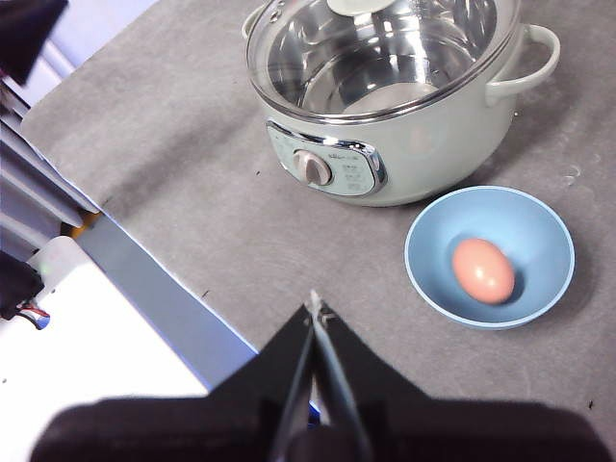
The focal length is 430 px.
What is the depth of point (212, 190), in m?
0.53
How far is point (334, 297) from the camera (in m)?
0.41
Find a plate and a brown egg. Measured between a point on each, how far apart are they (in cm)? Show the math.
Plate: at (433, 232), depth ≈ 37.3 cm
Brown egg: at (482, 270), depth ≈ 34.4 cm
Gap across the image ≈ 4.3 cm
Depth gap = 37.3 − 34.4 = 2.9 cm
Distance = √(gap across the image² + depth gap²) = √(4.3² + 2.9²) = 5.2 cm
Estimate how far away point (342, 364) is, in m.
0.09
